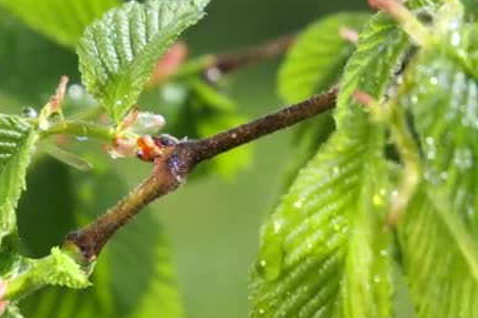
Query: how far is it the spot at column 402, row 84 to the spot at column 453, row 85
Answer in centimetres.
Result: 0.9cm
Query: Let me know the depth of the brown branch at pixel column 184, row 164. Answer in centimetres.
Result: 19.5cm
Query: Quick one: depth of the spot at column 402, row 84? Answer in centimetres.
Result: 18.8cm
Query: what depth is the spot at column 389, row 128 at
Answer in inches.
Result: 7.5in
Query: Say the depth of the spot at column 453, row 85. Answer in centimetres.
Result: 18.1cm
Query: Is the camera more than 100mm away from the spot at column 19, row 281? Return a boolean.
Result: True
